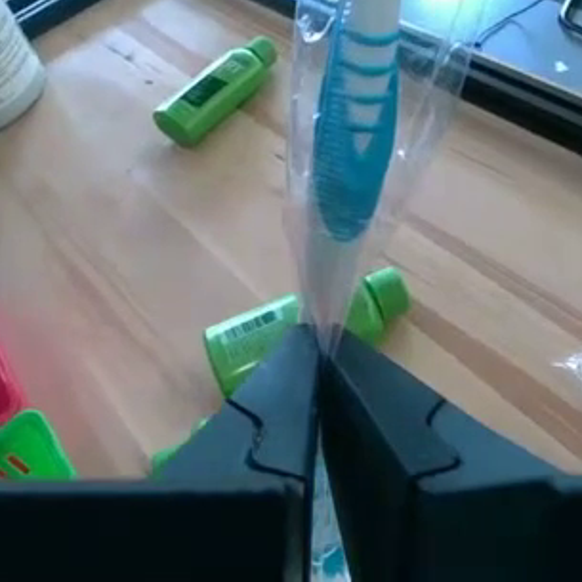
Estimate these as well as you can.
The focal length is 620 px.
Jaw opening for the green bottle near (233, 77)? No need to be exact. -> I'd put it at 35 millimetres.
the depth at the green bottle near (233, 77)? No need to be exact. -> That's 421 millimetres.
